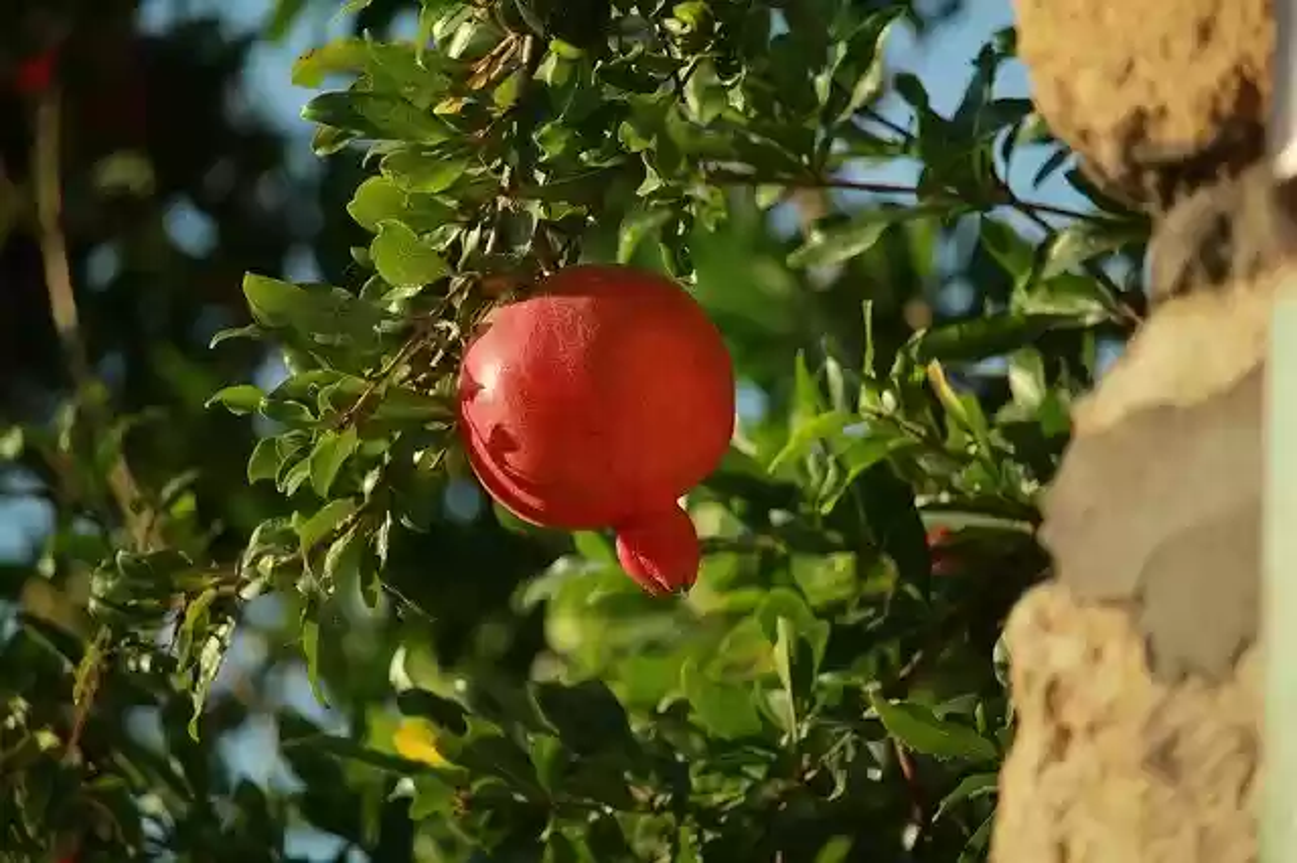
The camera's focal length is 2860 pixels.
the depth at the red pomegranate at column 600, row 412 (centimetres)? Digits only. 79.1
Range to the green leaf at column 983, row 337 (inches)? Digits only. 40.3
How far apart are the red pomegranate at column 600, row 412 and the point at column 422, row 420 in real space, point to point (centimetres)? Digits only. 6.3
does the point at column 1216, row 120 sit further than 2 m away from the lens no
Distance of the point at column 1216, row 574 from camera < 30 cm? no
